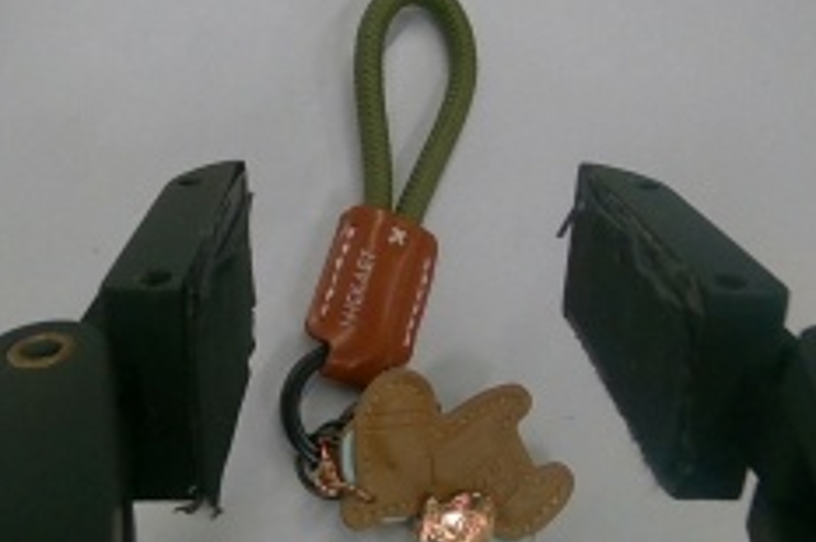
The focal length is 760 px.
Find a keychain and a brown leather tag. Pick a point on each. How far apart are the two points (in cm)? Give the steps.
Keychain: at (429, 466), depth ≈ 16.5 cm
Brown leather tag: at (365, 312), depth ≈ 17.1 cm
Difference across the image ≈ 3.6 cm
Depth difference = 17.1 − 16.5 = 0.6 cm
Straight-line distance = √(difference across the image² + depth difference²) = √(3.6² + 0.6²) = 3.6 cm
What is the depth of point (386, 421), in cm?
16.2
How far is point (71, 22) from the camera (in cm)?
18.5
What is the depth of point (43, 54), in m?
0.182
